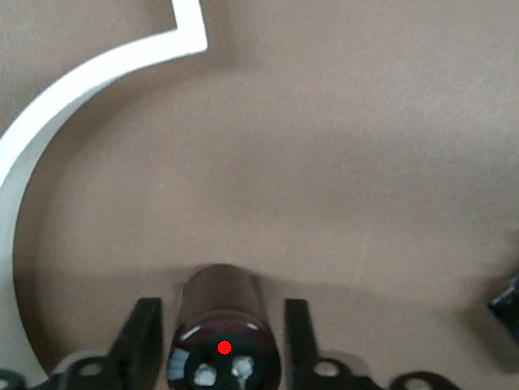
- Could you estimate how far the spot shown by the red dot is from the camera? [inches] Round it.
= 5
